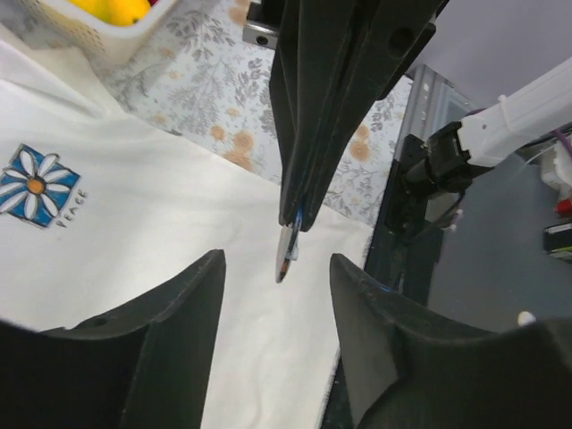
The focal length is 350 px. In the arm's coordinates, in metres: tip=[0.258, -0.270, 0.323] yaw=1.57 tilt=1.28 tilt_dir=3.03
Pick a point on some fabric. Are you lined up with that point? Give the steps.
Fabric: pixel (112, 201)
Going straight down, the gripper lands at: (188, 321)
Gap right in the picture ≈ -0.106 m
Gap up in the picture ≈ 0.134 m
Picture right, in the arm's axes = (cos(yaw), sin(yaw)) = (cos(1.57), sin(1.57)) = (0.001, 1.000)
Picture up, in the arm's axes = (-sin(yaw), cos(yaw)) = (-1.000, 0.001)
Move = gap right × picture right + gap up × picture up = -0.106 × (0.001, 1.000) + 0.134 × (-1.000, 0.001) = (-0.134, -0.106) m
New position = tip + move = (0.258, -0.270) + (-0.134, -0.106) = (0.124, -0.376) m
Length of the move = √((-0.134)² + (-0.106)²) = 0.171 m
Lined up (within 0.02 m)? 0.171 ≥ 0.02, so no
